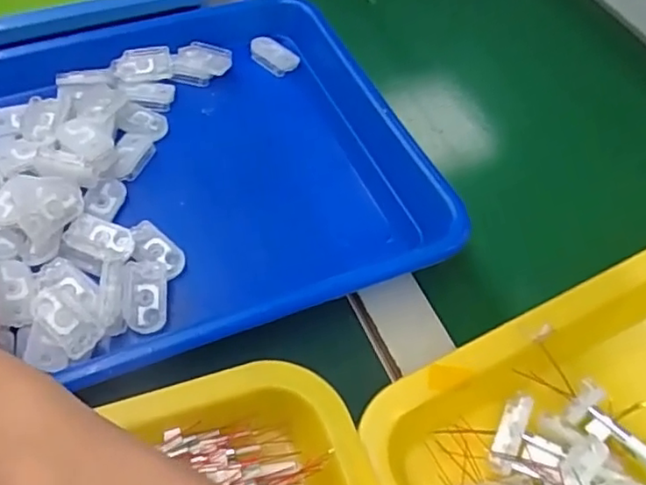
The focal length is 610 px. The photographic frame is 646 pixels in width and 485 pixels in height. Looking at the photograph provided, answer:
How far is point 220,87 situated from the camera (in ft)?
1.385

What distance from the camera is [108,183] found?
350mm

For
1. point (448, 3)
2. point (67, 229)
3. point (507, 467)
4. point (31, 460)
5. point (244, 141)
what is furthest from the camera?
point (448, 3)

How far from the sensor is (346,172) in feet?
1.472

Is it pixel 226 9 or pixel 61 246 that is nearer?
pixel 61 246

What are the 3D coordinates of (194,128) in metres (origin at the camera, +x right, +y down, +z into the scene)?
(-0.089, -0.078, 0.407)

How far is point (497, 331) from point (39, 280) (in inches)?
9.18

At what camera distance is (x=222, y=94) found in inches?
16.59

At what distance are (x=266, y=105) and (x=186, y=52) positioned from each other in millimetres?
69

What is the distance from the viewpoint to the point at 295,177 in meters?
0.446

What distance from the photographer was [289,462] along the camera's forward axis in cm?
29.0

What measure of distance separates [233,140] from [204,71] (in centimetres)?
5.2

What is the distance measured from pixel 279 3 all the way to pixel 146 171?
172mm

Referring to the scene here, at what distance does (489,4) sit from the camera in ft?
2.681

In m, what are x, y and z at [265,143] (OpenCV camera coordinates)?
(-0.043, -0.072, 0.436)

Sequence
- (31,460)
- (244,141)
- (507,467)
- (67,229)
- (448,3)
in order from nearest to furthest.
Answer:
(31,460) → (507,467) → (67,229) → (244,141) → (448,3)

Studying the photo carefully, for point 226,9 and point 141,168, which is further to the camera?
point 226,9

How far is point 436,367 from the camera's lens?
29.9cm

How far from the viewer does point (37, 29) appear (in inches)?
15.91

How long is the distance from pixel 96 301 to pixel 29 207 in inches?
2.46

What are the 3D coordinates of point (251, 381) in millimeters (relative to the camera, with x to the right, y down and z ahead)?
(-34, 64, 287)

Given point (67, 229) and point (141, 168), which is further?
point (141, 168)

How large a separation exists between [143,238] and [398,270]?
141 mm
